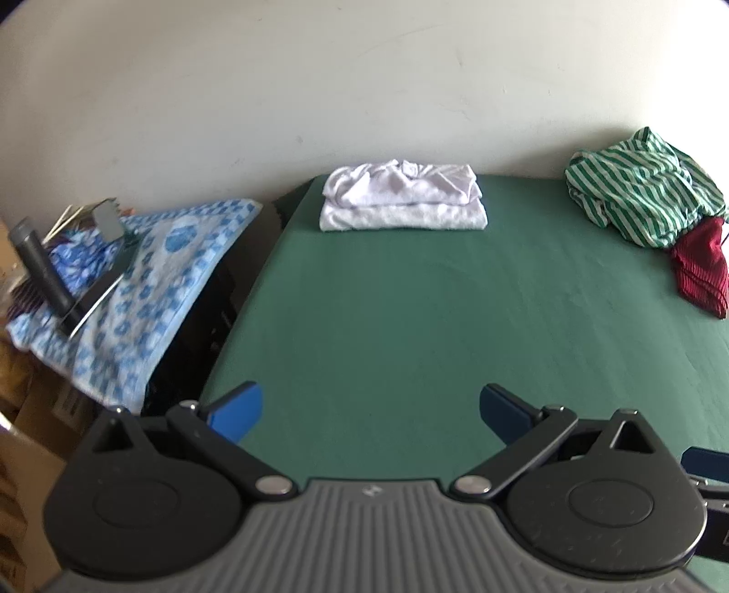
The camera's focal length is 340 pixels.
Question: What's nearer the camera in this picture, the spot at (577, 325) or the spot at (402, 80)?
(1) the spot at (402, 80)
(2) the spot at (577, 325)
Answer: 2

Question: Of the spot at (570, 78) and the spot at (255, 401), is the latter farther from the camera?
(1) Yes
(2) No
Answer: 2

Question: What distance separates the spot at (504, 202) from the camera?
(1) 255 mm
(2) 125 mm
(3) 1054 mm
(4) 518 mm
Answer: 4

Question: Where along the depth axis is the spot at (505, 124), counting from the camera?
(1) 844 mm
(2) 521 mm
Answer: 2

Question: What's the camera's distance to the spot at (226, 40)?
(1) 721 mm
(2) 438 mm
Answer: 2

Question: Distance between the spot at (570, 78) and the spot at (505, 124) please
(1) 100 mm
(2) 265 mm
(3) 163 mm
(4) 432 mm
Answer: 3

